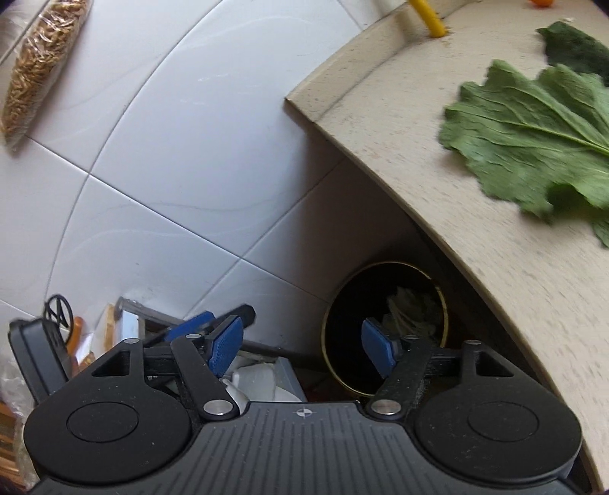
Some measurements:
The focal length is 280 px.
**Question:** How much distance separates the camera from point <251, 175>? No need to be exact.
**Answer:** Somewhere near 32 centimeters.

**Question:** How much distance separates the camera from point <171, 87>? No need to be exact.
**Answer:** Somewhere near 22 centimeters.

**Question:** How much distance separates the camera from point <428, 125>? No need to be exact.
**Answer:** Somewhere near 18 centimeters.

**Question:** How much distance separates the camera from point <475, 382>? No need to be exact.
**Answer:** Somewhere near 7 centimeters.

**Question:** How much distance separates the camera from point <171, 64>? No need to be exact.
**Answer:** Somewhere near 21 centimeters.

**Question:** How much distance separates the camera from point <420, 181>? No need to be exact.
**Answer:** Somewhere near 17 centimeters.

